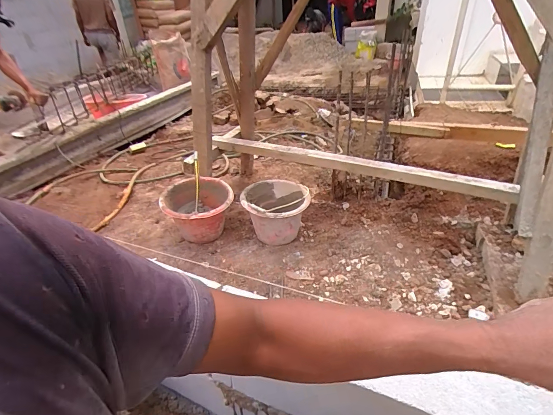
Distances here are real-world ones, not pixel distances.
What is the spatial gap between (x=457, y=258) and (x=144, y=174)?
1.967 meters

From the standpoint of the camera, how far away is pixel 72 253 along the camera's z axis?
20.8 centimetres

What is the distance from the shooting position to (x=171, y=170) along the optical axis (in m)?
2.298

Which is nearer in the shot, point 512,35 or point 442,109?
point 512,35

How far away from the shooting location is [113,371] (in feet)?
0.753

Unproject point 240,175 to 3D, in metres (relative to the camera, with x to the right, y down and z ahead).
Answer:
(-0.238, -0.213, 2.177)

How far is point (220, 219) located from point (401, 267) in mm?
776

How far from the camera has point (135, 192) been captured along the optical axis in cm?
209.7

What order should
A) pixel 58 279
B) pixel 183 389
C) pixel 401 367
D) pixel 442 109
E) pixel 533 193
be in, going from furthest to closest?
pixel 442 109 → pixel 533 193 → pixel 183 389 → pixel 401 367 → pixel 58 279

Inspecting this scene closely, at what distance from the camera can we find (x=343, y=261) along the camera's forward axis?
1.358 meters

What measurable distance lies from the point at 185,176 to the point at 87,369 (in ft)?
6.655

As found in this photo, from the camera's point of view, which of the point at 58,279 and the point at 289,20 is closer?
the point at 58,279

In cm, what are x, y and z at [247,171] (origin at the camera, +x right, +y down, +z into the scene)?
(-19.1, -23.9, 218.6)

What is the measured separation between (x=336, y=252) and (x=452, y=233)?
1.943 feet

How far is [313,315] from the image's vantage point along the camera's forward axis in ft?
1.085

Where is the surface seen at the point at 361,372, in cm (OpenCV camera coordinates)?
(8.3, 16.1, 32.2)

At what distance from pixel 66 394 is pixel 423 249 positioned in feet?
4.830

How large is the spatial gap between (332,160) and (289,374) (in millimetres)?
1248

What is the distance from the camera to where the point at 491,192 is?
125.0 centimetres

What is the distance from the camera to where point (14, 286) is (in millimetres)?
175

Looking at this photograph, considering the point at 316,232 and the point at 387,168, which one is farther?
the point at 316,232

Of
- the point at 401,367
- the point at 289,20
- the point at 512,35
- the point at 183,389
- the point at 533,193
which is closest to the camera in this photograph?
the point at 401,367

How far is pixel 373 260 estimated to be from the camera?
1.349m
